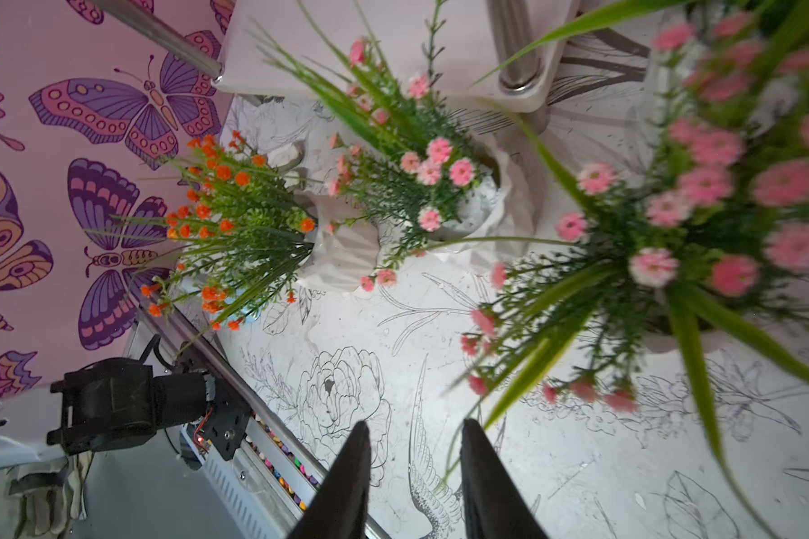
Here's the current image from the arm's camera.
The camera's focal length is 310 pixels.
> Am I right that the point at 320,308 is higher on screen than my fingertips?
Yes.
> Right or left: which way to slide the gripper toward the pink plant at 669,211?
Right for the pink plant at 669,211.
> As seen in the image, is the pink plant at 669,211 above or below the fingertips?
The pink plant at 669,211 appears above the fingertips in the image.
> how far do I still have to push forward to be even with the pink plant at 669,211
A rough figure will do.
About 24 millimetres.
